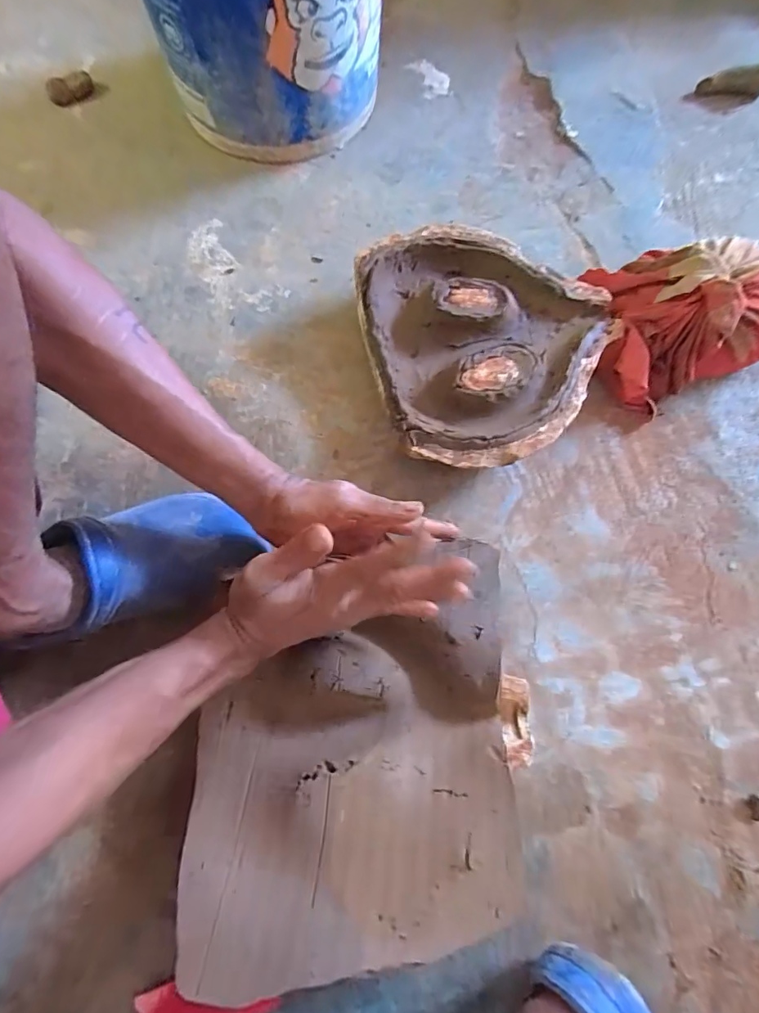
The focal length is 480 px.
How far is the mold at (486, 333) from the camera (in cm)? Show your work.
Opposite edges: (359, 323), (617, 324)
Actual size ~ 28.1 cm
Size in pixels = sqrt((617 - 359)**2 + (324 - 323)**2) = 258 px
Depth = focal length * actual size / size in pixels = 480 * 28.1 / 258 = 52.3 cm
